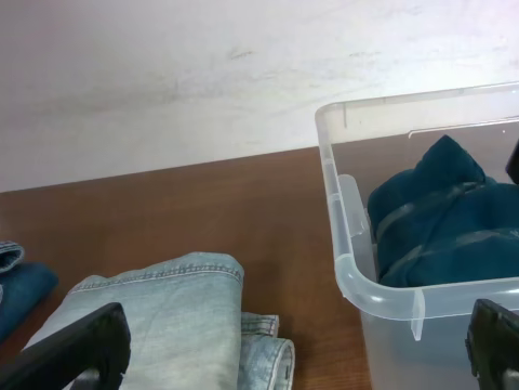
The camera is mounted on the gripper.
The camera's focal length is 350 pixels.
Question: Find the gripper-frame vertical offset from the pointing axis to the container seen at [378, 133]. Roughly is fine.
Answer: 3 cm down.

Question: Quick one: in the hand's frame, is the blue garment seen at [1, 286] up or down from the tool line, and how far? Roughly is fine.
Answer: 13 cm down.

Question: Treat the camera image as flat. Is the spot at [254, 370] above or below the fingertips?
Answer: Below.

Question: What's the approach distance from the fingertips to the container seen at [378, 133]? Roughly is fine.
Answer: 28 cm.

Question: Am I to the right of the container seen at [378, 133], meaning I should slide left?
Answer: No.

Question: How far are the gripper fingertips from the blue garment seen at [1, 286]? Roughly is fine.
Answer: 34 cm.

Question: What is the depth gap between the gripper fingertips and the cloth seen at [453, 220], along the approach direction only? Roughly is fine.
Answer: 17 cm.

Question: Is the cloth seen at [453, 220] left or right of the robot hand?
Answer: Right.

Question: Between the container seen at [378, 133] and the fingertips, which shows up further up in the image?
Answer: The container seen at [378, 133].

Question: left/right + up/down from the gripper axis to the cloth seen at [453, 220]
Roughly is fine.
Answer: 12 cm right; 7 cm down.

